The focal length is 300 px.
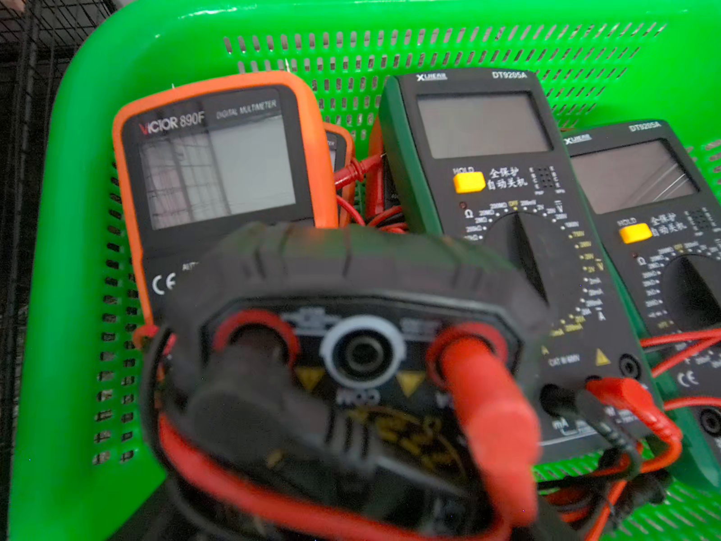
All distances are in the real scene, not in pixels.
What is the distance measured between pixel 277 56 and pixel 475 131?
0.106 metres

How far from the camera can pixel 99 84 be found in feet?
0.411

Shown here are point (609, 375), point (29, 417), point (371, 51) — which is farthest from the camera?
point (371, 51)

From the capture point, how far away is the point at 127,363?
5.24 inches

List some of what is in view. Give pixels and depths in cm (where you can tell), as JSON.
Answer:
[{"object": "black multimeter", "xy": [356, 304]}, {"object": "orange multimeter", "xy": [221, 159], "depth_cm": 11.2}]

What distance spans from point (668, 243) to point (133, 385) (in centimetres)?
26.8

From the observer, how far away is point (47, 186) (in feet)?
0.371

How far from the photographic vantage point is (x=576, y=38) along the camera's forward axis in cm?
17.4

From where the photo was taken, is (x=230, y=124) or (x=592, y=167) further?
(x=592, y=167)

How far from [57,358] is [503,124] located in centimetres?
21.1

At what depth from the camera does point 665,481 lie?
0.138 m

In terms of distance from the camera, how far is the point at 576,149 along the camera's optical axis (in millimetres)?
176

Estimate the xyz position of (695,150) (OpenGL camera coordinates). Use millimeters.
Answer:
(212, 71, -205)

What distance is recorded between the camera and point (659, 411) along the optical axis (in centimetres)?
10.4

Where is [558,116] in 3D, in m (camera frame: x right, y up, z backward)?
(0.139, 0.102, -0.223)

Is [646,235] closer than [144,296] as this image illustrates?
No

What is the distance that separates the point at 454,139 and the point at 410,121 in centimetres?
2.3

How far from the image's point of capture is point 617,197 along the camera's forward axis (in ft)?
0.559
